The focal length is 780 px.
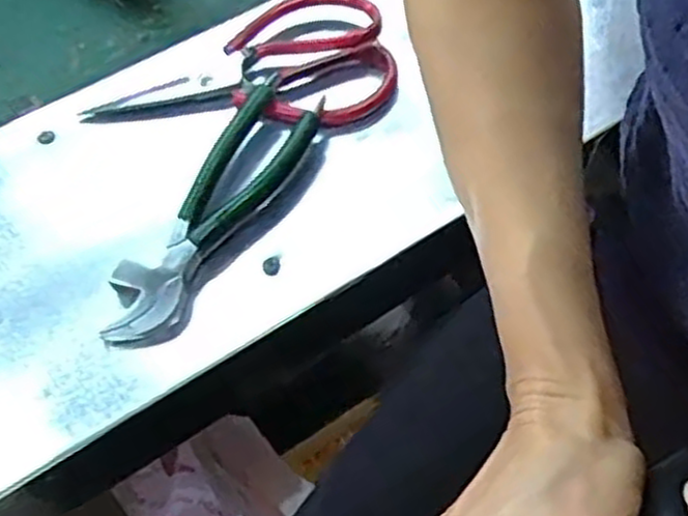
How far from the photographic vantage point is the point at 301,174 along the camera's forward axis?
0.48 meters

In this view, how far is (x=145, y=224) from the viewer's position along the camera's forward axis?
468 mm

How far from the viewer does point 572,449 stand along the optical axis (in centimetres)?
24.2

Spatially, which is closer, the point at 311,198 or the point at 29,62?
the point at 311,198

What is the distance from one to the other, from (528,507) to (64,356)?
286mm

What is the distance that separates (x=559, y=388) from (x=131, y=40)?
0.46m

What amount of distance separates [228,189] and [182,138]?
0.200ft

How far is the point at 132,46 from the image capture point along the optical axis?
0.59 m

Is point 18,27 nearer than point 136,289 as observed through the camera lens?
No

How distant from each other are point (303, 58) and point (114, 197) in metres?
0.15

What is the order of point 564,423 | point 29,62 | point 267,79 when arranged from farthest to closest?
point 29,62, point 267,79, point 564,423

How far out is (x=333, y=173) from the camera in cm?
48.2

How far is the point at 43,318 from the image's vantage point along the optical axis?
0.45 m

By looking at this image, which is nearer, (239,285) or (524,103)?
(524,103)

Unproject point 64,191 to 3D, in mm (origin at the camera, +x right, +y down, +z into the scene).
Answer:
(-172, -41, 492)

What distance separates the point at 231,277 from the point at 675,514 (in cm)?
27.7

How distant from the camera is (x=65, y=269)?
0.46 metres

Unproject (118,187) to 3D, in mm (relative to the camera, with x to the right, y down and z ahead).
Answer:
(-139, -44, 490)

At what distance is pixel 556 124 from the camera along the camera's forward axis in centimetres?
29.3

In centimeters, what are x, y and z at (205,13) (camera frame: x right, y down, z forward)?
(-10.6, -18.7, 61.0)

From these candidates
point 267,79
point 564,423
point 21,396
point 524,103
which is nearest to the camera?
point 564,423

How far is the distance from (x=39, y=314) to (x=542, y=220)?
29.9cm

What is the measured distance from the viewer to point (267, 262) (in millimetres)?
448
